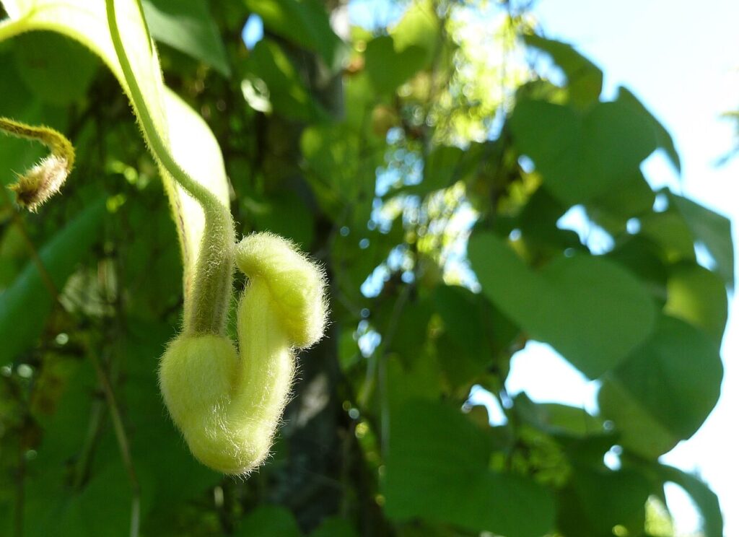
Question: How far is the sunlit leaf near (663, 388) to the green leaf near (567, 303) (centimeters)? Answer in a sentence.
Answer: The distance is about 8.6 cm.

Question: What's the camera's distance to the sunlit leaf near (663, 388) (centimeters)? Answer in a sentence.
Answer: The depth is 69.5 cm.

